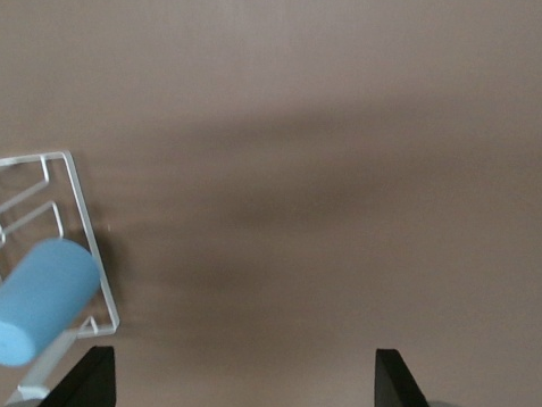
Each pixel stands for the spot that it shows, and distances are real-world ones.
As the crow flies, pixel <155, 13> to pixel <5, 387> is 52 centimeters.
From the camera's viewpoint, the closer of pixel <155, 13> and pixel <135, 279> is pixel <155, 13>.
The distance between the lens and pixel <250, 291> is 53 centimeters.
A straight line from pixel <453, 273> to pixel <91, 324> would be 45 centimeters long.
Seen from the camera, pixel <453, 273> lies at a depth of 51 centimeters.
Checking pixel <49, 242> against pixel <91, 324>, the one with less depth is pixel <49, 242>.
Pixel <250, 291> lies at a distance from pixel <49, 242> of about 23 centimeters.
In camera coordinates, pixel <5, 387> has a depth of 59 centimeters.
